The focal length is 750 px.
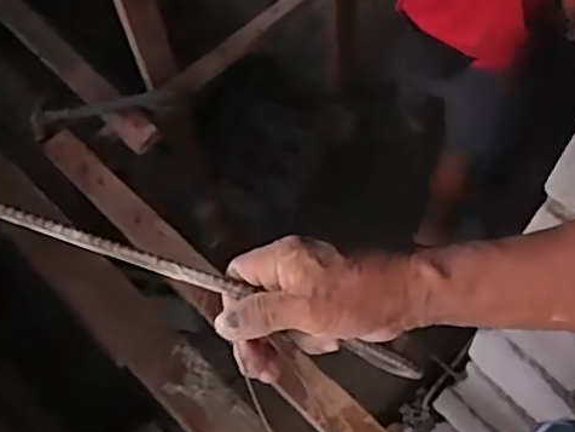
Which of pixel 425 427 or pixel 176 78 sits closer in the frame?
pixel 176 78

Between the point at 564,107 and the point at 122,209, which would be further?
the point at 564,107

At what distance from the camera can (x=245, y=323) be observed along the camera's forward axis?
47.6 cm

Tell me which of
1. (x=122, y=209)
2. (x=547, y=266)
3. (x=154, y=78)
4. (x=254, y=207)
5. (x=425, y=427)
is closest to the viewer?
(x=547, y=266)

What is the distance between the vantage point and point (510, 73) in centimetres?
210.5

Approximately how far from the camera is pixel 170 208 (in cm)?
250.4

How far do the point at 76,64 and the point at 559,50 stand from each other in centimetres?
130.2

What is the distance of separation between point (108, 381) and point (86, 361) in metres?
0.09

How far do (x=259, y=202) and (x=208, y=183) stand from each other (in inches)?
8.32

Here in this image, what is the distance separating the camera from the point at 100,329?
1525mm

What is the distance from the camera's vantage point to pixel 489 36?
2034 mm

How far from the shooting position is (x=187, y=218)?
252.3cm

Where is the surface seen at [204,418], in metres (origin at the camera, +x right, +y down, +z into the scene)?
(-0.152, 0.373, 1.382)

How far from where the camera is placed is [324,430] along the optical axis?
1.42 meters

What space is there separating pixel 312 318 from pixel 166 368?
1.08m

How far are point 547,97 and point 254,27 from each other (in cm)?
88.8

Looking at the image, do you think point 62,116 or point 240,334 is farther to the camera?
point 62,116

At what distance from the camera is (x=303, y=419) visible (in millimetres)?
1423

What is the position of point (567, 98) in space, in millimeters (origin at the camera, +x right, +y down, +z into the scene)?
(832, -348, 2200)

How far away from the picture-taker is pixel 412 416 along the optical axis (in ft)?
7.15

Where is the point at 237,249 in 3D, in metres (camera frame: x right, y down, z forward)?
(-0.175, 0.119, 2.635)

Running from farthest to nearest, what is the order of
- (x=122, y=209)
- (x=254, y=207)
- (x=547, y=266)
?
1. (x=254, y=207)
2. (x=122, y=209)
3. (x=547, y=266)

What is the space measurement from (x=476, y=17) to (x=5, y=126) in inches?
49.51
